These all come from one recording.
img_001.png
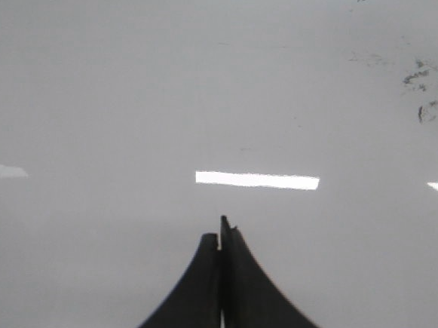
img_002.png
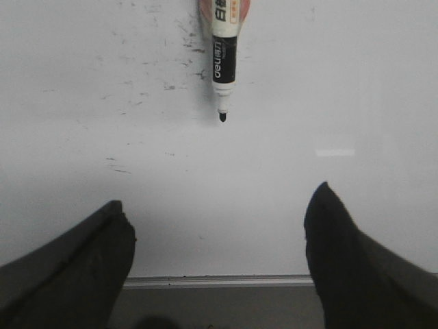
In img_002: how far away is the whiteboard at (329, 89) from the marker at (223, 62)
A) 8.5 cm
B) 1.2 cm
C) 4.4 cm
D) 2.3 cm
A) 8.5 cm
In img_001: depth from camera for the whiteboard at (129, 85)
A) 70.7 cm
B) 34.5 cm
B) 34.5 cm
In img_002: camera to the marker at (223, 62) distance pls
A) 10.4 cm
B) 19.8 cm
B) 19.8 cm
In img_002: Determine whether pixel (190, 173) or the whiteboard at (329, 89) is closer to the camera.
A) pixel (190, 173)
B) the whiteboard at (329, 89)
B) the whiteboard at (329, 89)
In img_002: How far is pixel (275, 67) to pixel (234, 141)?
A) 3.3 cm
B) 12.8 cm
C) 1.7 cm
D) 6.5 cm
D) 6.5 cm
